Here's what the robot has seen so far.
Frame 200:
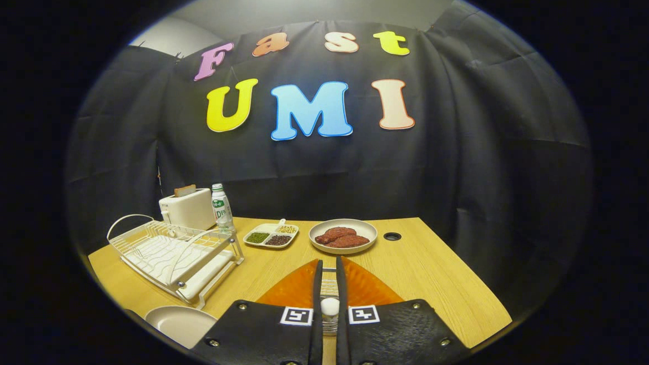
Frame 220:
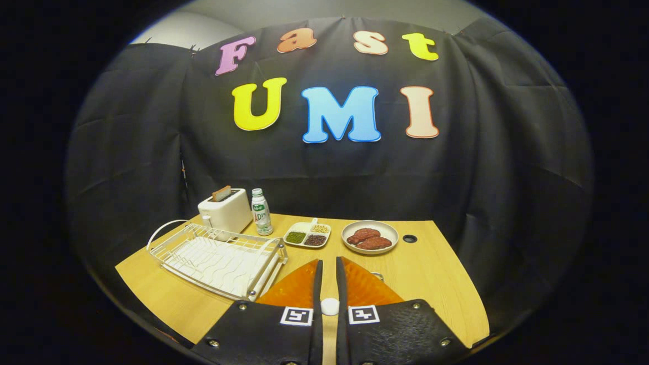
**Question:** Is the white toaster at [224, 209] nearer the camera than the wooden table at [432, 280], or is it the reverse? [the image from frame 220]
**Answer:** wooden table

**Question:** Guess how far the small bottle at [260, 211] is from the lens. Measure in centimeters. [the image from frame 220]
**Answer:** 62.0

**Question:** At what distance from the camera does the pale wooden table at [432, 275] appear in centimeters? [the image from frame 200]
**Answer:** 28.6

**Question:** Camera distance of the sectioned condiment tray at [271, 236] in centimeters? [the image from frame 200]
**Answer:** 53.5

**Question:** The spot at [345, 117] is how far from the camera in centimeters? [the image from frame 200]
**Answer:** 74.7

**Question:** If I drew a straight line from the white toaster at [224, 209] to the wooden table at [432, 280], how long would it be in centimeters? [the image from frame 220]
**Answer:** 70.1

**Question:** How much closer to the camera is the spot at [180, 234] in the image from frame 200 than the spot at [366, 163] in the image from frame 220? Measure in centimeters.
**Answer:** 39.4

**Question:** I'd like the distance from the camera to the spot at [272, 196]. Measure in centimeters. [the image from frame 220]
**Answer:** 90.7

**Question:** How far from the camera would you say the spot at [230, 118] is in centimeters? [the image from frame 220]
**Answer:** 83.7

